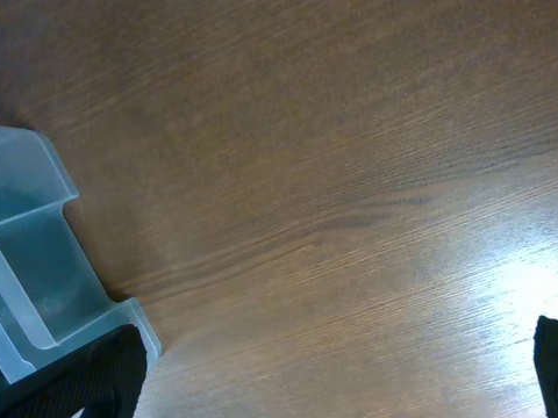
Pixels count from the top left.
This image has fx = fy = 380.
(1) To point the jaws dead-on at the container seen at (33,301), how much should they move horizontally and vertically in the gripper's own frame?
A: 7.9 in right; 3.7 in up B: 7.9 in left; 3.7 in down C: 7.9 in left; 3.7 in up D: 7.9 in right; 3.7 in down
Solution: B
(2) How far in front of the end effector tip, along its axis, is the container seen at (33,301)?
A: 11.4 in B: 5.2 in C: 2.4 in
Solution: B
